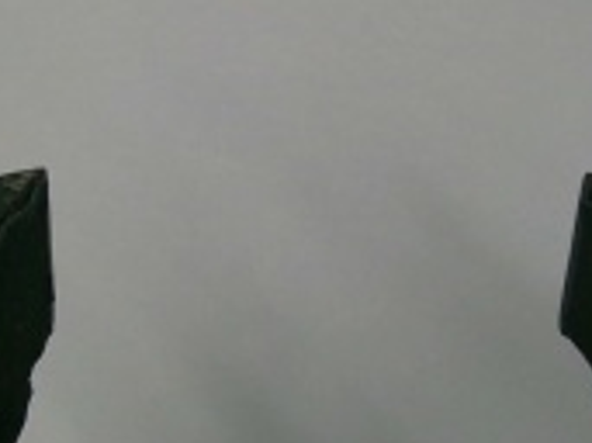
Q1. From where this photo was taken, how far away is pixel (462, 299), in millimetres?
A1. Around 186 millimetres

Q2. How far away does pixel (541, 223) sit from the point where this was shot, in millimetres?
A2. Around 196 millimetres

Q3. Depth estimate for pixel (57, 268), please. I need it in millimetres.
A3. Around 197 millimetres

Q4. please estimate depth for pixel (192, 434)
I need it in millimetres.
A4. Around 172 millimetres

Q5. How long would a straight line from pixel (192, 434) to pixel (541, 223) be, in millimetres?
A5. Around 100 millimetres

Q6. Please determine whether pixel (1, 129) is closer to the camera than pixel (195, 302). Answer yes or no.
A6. No

